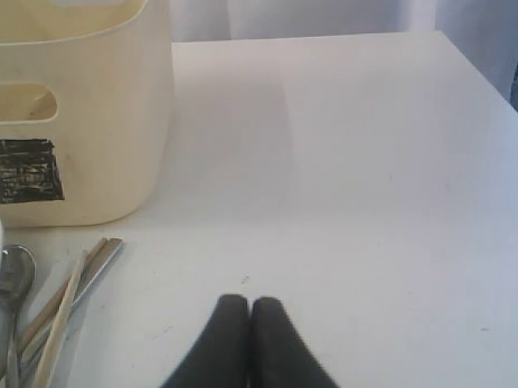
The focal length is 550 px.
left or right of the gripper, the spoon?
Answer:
left
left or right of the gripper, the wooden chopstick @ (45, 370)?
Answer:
left
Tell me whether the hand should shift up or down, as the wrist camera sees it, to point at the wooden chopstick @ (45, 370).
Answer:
down
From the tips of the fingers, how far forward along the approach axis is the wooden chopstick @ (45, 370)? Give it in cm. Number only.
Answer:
13.5
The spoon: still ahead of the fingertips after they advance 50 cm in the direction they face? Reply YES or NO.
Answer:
NO
